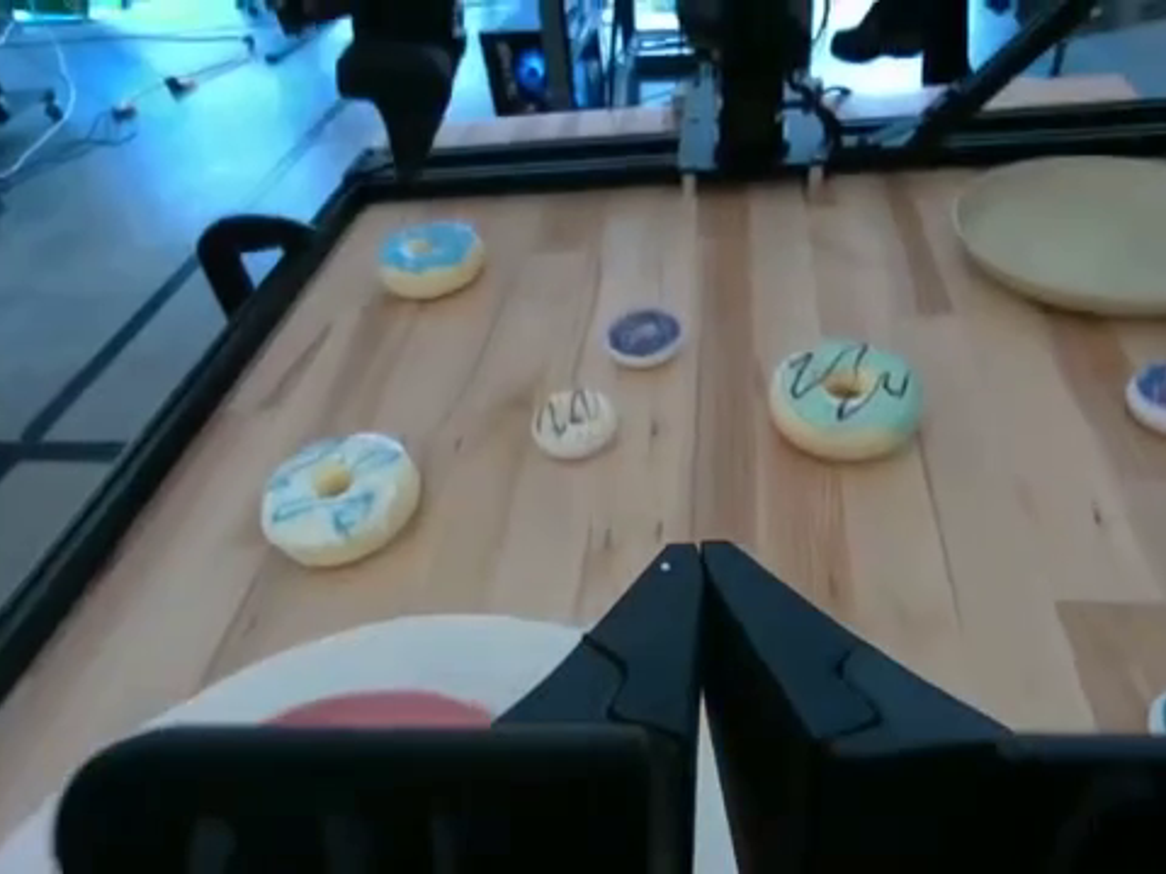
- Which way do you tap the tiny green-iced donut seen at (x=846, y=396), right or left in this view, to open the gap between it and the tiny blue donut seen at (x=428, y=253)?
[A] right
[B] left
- A
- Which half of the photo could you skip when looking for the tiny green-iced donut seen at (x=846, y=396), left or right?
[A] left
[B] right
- A
